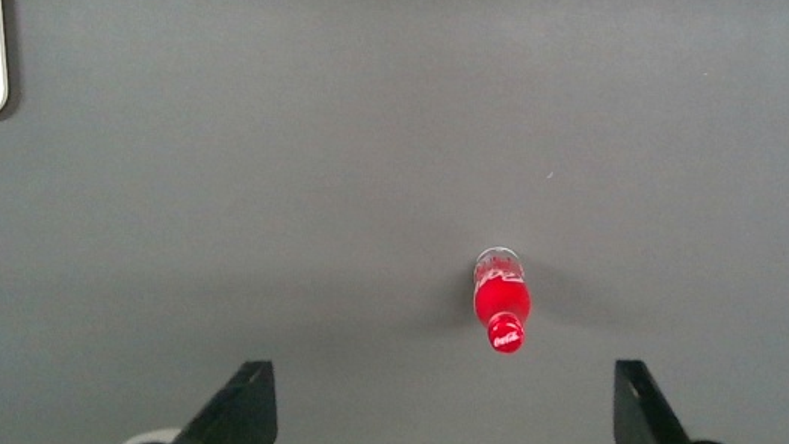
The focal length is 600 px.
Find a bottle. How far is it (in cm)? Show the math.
Pixel: (502, 299)
Edge pixels: (474, 300), (529, 300)
Size in the image = 529 - 474 = 55 px
Actual size ≈ 5.4 cm
Depth = focal length · actual size / size in the image = 600 · 5.4 / 55 = 58.9 cm
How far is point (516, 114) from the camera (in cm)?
62.1
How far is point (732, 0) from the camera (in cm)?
60.2
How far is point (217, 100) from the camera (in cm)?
61.4
